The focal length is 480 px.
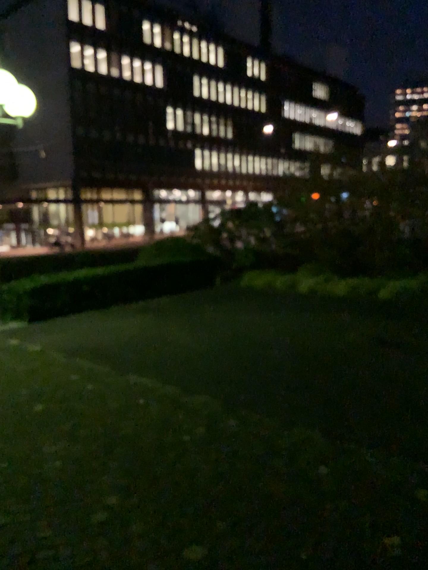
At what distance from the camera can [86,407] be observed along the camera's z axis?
4.07m

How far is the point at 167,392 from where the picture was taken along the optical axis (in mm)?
4391

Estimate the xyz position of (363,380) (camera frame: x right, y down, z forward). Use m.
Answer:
(1.40, 0.95, 4.50)

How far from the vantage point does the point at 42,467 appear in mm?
3074

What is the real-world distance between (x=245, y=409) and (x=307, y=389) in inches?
28.2

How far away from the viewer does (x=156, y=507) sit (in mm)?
2611

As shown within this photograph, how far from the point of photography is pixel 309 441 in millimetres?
3334

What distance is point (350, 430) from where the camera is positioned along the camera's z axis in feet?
11.5

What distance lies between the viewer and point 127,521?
251 centimetres

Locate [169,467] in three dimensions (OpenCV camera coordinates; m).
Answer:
(-0.27, 1.18, 3.03)

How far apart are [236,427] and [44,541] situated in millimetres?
1578

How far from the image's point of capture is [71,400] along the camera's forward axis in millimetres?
4223

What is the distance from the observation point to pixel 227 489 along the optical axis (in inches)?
109

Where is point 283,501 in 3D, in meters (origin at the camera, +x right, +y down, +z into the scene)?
(0.38, 1.21, 2.63)
